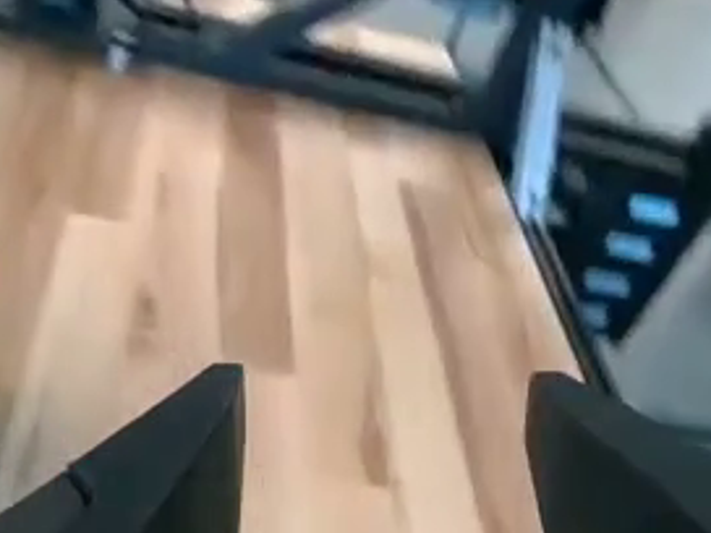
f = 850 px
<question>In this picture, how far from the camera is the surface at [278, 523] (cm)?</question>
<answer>about 36.9 cm</answer>
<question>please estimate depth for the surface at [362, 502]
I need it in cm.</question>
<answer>about 39.3 cm</answer>
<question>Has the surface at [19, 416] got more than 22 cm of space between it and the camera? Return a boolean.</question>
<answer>true</answer>
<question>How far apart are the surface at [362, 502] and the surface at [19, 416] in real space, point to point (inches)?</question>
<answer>about 6.3 in</answer>
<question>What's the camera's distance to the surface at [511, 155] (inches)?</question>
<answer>about 28.2 in</answer>
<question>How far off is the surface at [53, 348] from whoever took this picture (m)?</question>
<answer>about 0.403 m</answer>
